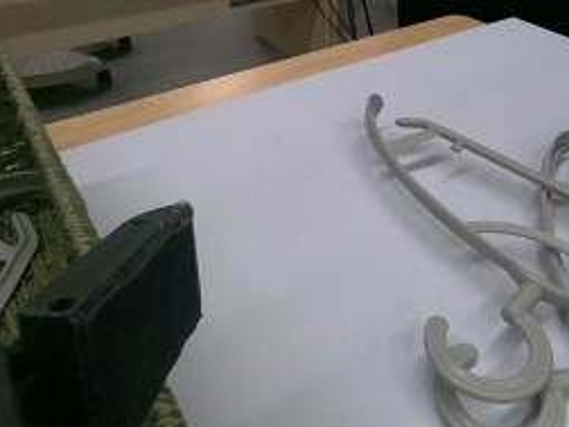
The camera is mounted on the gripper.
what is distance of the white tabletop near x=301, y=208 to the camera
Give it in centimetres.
I'd estimate 36.5 cm.
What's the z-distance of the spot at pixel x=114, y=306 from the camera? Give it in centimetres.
Around 7.1 cm.
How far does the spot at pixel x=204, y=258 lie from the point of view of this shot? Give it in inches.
Around 13.1 in.
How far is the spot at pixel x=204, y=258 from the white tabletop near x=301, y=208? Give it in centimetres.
That's roughly 7.9 cm.
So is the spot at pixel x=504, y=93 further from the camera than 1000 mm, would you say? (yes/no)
No
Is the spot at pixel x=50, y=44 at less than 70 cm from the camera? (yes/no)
No
